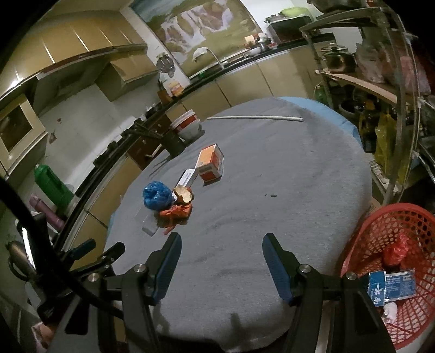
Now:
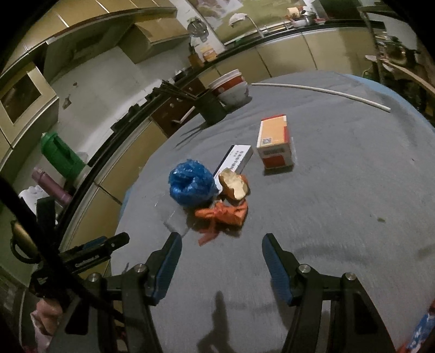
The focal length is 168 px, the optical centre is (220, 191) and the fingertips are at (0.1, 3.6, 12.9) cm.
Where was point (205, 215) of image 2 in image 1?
[165, 214]
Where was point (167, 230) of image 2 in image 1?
[144, 232]
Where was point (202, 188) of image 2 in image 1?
[163, 197]
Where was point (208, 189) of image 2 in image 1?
[167, 198]
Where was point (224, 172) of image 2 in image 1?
[177, 187]
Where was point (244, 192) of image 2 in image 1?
[190, 198]
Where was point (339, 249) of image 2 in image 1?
[242, 218]
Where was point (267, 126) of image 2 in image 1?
[203, 154]
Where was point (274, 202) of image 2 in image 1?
[207, 200]
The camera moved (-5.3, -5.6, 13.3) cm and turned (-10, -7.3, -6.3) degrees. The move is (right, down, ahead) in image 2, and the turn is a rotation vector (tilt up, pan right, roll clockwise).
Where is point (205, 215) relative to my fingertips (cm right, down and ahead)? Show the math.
Match in image 1: (165, 214)
Lens distortion: small
Corrected for the turn = (165, 214) rotated by (10, 7.3, 6.3) degrees = (188, 180)
Disparity in y = 180 - 215 = -35 px
Pixels from centre = 180 - 191 = -11 px
Depth = (focal length * move down - pixels from centre * move ahead) / disparity = (168 * (-5.6) - (-11) * 13.3) / (-35) = (-940.8 - (-146.3)) / (-35) = -794.5 / (-35) = 22.7 cm
Right of the camera ≈ -2.0 cm
Down from the camera ≈ 3.4 cm
Offset = (right, down, depth) - fingertips = (-2.0, 3.4, 22.7) - (0.1, 3.6, 12.9) = (-2.1, -0.2, 9.8) cm
Between the fingers? no
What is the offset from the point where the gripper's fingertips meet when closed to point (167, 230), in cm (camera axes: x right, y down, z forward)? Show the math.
Match in image 1: (144, 232)
Lens distortion: too large to triangulate
Depth by eye ≈ 29.6 cm
Right of the camera ≈ -9.8 cm
Down from the camera ≈ 7.3 cm
Offset = (right, down, depth) - fingertips = (-9.8, 7.3, 29.6) - (0.1, 3.6, 12.9) = (-9.9, 3.7, 16.7) cm
Between the fingers? no
